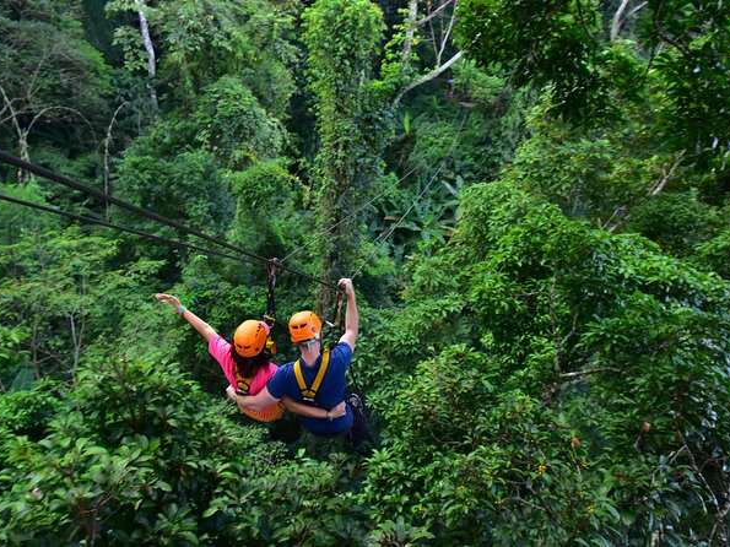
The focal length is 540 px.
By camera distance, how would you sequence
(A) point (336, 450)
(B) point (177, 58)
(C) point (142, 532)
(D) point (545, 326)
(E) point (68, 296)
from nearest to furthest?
(C) point (142, 532), (D) point (545, 326), (A) point (336, 450), (E) point (68, 296), (B) point (177, 58)

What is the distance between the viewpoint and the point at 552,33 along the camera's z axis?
7.59 ft

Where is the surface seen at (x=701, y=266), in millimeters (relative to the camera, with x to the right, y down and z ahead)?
(2496, -50, 4097)

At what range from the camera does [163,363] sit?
2.10m

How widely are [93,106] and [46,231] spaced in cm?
447

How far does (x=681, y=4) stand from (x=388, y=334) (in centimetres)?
393

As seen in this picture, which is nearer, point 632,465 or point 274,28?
point 632,465

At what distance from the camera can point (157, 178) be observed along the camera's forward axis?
381 inches

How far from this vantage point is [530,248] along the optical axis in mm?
3425

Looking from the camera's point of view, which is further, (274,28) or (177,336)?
(274,28)

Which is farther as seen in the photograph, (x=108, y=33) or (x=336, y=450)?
(x=108, y=33)

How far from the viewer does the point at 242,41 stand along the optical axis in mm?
9718

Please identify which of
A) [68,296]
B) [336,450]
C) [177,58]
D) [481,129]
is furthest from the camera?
[481,129]

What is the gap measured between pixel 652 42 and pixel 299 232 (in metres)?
6.63

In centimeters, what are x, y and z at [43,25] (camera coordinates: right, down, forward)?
(-613, -474, 1024)

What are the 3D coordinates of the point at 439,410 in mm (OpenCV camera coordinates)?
(405, 743, 2961)

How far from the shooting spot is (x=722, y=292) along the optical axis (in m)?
3.25

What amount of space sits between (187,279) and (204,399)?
19.3 feet

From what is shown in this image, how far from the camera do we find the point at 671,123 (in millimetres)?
2410

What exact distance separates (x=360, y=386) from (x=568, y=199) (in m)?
2.94

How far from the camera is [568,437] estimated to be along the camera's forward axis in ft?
8.55

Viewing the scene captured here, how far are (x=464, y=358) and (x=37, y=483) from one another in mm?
2389

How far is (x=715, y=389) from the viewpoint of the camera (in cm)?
258
